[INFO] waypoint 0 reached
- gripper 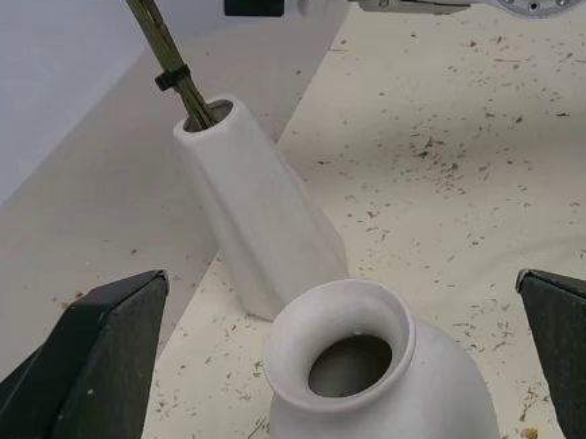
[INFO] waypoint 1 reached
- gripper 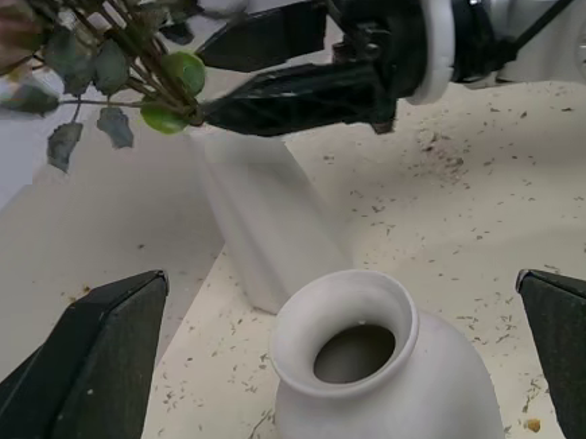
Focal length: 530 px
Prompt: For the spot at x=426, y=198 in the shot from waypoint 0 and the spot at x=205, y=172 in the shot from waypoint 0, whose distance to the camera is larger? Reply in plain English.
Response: The more distant is the spot at x=426, y=198 in the shot from waypoint 0.

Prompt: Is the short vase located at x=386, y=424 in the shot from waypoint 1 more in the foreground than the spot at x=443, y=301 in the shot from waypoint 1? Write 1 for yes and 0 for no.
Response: 1

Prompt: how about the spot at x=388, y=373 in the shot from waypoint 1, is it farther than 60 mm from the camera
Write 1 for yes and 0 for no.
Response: 1

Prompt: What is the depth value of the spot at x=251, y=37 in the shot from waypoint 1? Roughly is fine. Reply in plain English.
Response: 286 mm, roughly.

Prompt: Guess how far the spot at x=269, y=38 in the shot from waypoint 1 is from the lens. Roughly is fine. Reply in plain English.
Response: Estimated at 289 mm.

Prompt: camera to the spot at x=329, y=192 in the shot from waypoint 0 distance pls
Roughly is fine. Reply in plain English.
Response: Maybe 432 mm.

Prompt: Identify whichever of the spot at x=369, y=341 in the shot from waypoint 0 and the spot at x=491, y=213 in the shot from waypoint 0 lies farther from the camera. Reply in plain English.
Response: The spot at x=491, y=213 in the shot from waypoint 0 sits farther back.

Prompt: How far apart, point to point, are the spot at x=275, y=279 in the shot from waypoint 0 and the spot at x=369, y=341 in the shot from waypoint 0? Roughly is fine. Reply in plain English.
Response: About 147 mm.

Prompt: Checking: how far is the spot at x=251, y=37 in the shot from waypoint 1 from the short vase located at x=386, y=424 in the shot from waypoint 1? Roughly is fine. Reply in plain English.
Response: approx 211 mm

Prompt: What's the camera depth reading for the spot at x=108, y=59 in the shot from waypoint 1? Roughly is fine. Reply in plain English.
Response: Roughly 265 mm from the viewpoint.

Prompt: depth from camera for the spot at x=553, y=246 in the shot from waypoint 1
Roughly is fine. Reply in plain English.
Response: Roughly 315 mm.

